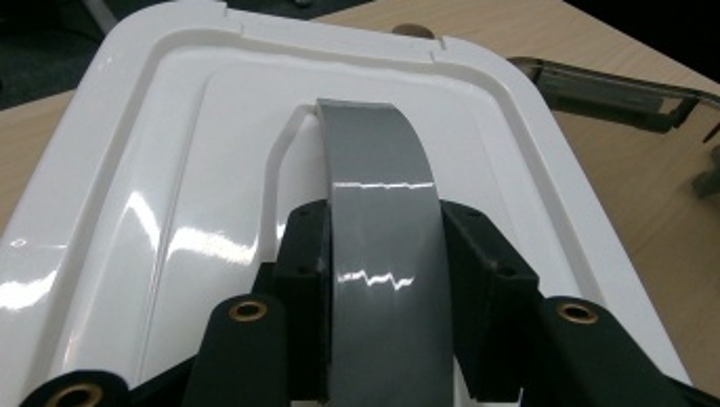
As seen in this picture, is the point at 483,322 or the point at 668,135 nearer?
the point at 483,322

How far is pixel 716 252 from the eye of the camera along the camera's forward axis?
1.137ft

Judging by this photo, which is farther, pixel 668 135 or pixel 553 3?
pixel 553 3

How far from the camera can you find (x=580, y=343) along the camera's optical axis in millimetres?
64

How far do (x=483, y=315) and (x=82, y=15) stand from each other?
2.169m

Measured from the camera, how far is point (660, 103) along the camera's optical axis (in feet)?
0.965

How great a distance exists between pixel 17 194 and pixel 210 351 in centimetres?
35.8

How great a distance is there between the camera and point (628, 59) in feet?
1.831

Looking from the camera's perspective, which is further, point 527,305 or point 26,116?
point 26,116

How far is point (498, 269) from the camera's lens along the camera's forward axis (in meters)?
0.076

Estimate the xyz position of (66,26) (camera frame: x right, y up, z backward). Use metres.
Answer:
(-1.134, 0.684, -1.698)

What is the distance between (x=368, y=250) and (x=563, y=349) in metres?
0.038

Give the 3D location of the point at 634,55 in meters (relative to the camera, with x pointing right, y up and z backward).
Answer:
(0.336, 0.181, -0.567)

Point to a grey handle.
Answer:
(383, 229)

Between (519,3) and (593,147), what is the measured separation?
0.389 metres

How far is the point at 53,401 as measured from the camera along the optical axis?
5.3 cm

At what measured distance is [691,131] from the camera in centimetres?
30.0

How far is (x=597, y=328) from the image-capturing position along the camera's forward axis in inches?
2.66
